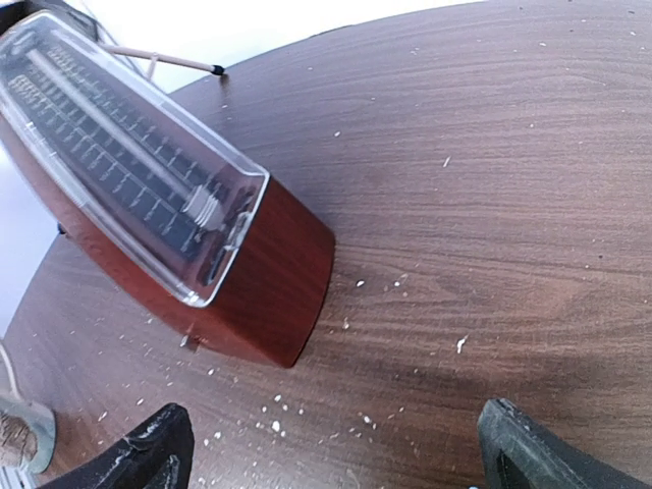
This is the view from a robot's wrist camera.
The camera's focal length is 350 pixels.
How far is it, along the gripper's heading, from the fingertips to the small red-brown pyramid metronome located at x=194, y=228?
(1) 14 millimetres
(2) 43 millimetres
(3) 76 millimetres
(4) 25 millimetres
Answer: 3
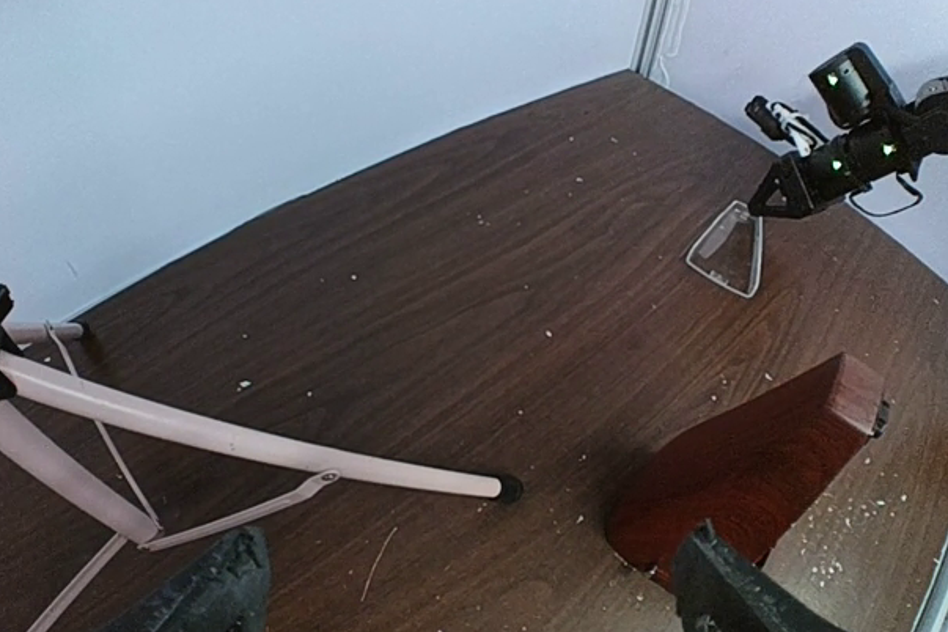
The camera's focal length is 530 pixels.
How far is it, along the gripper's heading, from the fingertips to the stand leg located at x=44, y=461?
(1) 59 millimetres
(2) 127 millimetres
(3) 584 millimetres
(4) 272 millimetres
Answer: 1
